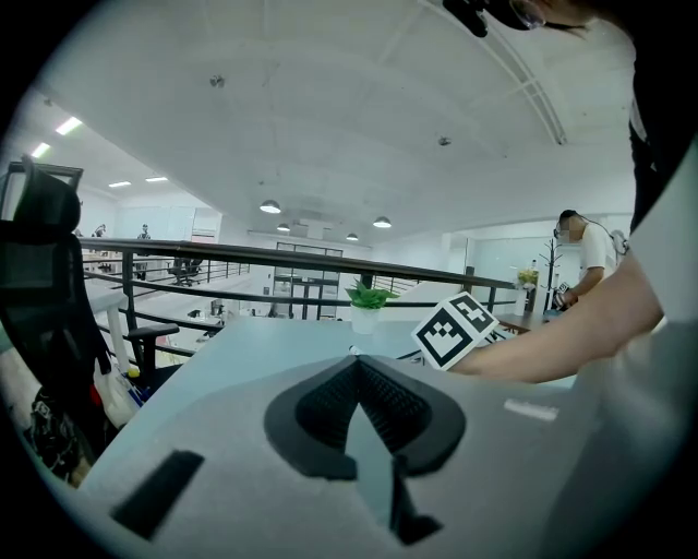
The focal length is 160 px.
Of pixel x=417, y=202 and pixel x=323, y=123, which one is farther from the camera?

Pixel x=417, y=202

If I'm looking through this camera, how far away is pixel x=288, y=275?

7.33 m

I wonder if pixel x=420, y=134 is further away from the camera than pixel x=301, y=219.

No

